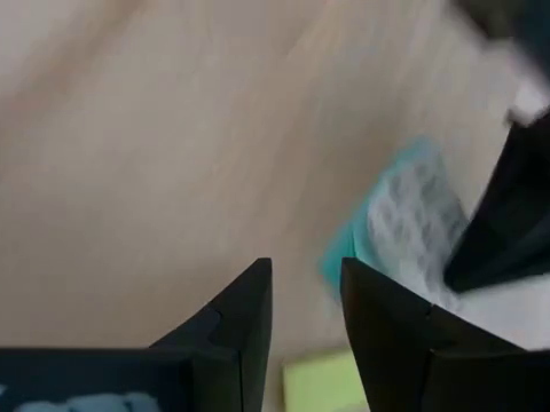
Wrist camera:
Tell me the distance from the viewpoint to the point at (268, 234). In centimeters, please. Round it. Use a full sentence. From the lens, the point at (268, 234) is about 13 centimeters away.
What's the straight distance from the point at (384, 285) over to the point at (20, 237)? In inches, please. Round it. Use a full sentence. Between the point at (384, 285) and the point at (20, 237), the distance is 4 inches.
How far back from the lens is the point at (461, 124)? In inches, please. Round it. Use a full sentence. From the lens, the point at (461, 124) is about 8 inches away.
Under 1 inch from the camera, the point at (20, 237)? No
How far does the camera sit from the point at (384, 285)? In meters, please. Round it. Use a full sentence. From the viewpoint of this photo, the point at (384, 285) is 0.08 meters away.
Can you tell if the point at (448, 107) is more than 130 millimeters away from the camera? Yes
